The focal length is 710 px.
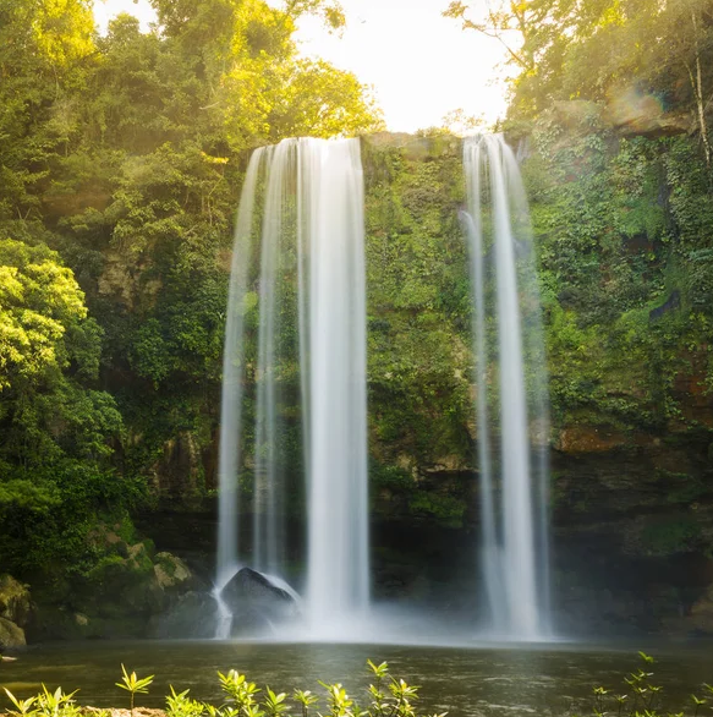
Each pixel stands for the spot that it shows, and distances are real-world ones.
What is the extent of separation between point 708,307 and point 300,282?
11.2 metres

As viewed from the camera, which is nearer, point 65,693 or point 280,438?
point 65,693

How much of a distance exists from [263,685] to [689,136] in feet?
61.4

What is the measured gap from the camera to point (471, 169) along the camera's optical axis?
72.4 feet

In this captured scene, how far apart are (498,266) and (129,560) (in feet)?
41.9

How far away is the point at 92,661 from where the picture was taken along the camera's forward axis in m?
12.3

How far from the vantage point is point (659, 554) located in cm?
1972

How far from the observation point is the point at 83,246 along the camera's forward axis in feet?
70.1

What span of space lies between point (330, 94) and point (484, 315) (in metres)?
14.5

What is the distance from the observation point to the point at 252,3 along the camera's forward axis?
26726 mm

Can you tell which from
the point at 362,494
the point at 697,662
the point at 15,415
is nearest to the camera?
the point at 697,662

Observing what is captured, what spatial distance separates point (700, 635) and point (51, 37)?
27025 millimetres

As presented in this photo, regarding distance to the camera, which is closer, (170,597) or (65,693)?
(65,693)

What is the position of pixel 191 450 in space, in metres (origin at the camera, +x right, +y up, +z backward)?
(-4.69, -2.62, -20.11)

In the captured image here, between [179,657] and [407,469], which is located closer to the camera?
[179,657]

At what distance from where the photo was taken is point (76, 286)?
16725mm

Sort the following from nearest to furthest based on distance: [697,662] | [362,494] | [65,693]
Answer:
[65,693], [697,662], [362,494]

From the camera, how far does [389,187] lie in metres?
22.5

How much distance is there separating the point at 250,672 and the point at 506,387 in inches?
422

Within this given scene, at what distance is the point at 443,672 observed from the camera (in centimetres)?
1134

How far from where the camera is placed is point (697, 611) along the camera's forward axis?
63.8ft

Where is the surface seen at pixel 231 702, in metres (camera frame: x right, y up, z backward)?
(-1.54, -4.26, -8.78)

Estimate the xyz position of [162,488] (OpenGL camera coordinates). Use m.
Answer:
(-5.48, -3.67, -19.98)
